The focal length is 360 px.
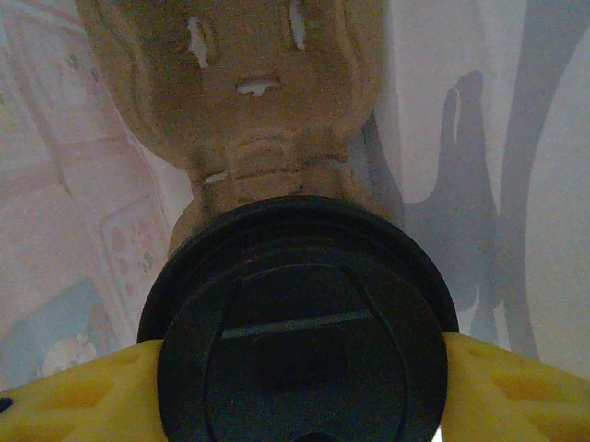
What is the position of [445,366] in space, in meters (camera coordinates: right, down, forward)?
(0.035, 0.034, 0.083)

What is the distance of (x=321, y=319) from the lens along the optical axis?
0.278 feet

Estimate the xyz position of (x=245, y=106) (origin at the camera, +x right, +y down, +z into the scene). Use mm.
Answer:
(-17, -38, 120)

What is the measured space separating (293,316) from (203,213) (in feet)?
0.171

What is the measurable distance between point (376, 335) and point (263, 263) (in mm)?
32

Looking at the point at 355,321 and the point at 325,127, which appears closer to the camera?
the point at 355,321

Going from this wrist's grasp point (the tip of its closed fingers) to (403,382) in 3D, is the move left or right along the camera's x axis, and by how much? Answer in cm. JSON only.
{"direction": "right", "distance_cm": 2.5}

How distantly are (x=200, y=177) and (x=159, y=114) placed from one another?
0.024 meters

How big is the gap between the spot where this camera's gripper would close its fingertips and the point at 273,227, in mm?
35

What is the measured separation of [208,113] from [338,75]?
0.146ft

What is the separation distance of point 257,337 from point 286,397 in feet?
0.055

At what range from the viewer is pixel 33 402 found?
0.064 metres

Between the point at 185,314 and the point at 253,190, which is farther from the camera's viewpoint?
the point at 253,190

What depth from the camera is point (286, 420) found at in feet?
0.291

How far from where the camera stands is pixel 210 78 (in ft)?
0.393

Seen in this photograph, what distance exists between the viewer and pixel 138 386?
7.5cm

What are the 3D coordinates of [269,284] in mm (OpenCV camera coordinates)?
(-6, 15, 84)

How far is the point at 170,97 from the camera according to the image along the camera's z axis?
117 millimetres

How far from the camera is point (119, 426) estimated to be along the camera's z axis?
6.6cm

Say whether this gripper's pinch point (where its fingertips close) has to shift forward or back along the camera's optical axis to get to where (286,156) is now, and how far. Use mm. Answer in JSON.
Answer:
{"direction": "forward", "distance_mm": 24}

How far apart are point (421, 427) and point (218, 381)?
0.052m

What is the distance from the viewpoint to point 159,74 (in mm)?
114

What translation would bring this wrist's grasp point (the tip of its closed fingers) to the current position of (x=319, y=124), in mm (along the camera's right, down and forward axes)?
(7, -67, 25)

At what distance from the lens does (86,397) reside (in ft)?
0.227
